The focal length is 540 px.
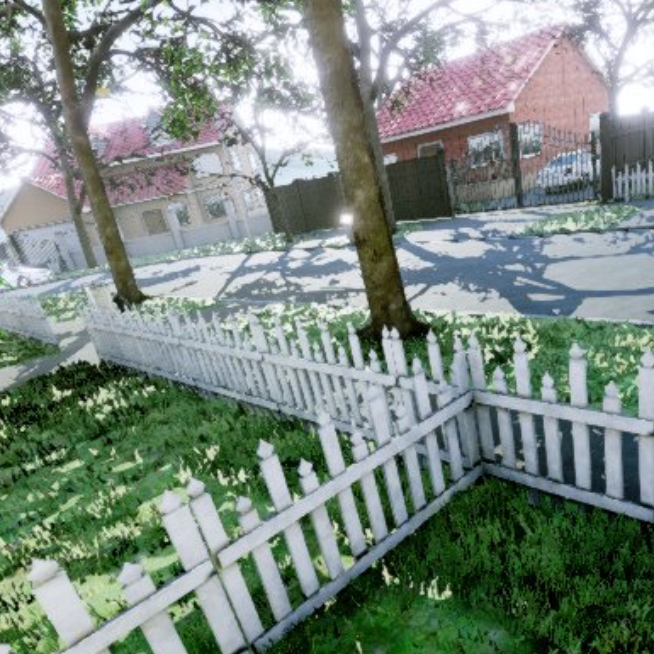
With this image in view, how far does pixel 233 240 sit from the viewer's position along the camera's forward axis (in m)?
36.2

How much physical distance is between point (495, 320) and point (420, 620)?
6060mm

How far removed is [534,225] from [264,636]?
1560 cm

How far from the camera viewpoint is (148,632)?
2.36 metres

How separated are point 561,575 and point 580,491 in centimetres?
67

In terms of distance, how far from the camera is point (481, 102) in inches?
1044

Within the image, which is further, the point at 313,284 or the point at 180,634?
the point at 313,284

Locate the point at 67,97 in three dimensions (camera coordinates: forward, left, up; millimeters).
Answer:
(16557, 6524, 5732)

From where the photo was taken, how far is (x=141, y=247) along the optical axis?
38.7 m

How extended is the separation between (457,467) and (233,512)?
184cm

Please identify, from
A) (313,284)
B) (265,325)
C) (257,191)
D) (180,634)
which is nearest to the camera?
(180,634)

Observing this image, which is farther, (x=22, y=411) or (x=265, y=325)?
(x=265, y=325)

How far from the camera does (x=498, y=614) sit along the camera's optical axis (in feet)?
8.29

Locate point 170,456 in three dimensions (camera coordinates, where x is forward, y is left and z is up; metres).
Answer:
(5.70, 1.55, -1.35)

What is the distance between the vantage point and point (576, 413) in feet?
9.88

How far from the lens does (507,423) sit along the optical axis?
3484 millimetres

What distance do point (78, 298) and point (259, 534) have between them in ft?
72.4

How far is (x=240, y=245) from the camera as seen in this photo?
105 feet

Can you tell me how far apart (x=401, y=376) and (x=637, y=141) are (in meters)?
18.8

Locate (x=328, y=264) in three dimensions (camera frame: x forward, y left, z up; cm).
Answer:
(1833, -19, 191)

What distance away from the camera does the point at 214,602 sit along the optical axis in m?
2.54

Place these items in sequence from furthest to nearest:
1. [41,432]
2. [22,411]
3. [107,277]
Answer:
1. [107,277]
2. [22,411]
3. [41,432]

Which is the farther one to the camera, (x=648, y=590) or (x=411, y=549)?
(x=411, y=549)
